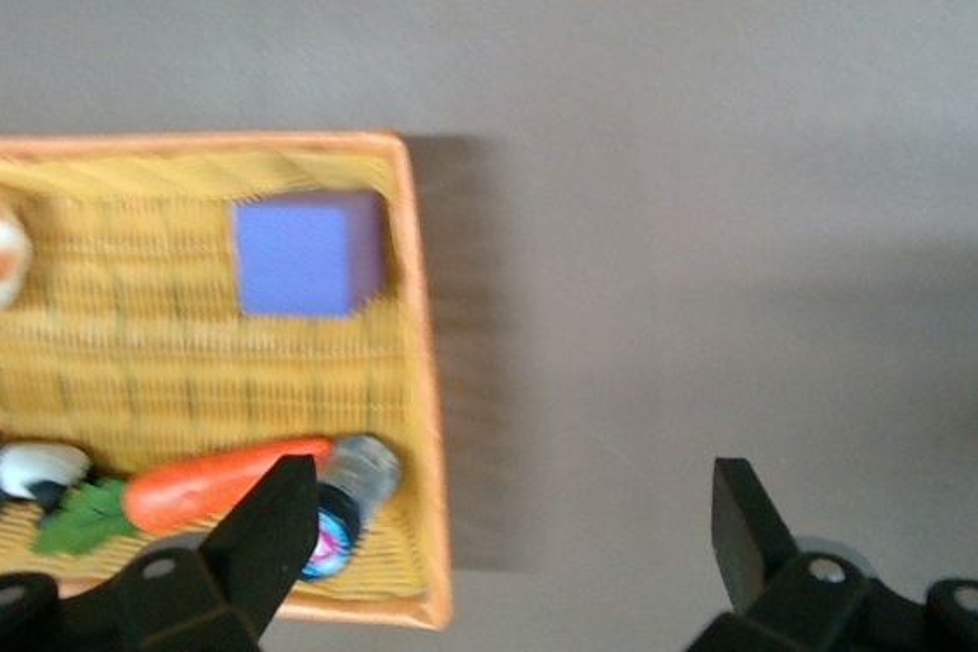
the orange-and-white striped croissant toy at <14, 245> from gripper fingertips:
40.9 centimetres.
